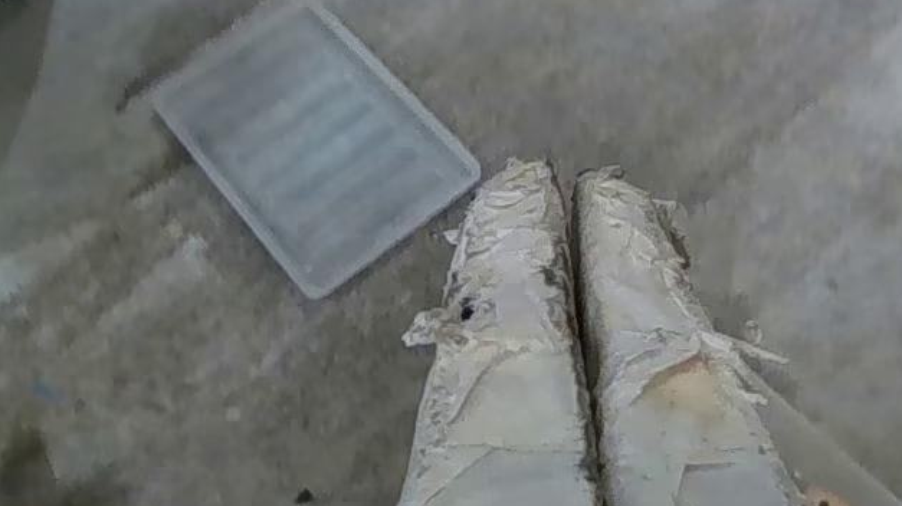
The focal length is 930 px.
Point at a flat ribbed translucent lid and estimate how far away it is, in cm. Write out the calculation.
Location: (318, 141)
Endpoints: (231, 205), (391, 75)
Apparent size = √((391 - 231)² + (205 - 75)²) = 206 px
Actual size ≈ 18.5 cm
Depth = focal length · actual size / apparent size = 930 · 18.5 / 206 = 83.5 cm
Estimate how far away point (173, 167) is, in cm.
81.9
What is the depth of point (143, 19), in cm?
89.5
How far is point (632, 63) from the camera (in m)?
0.836
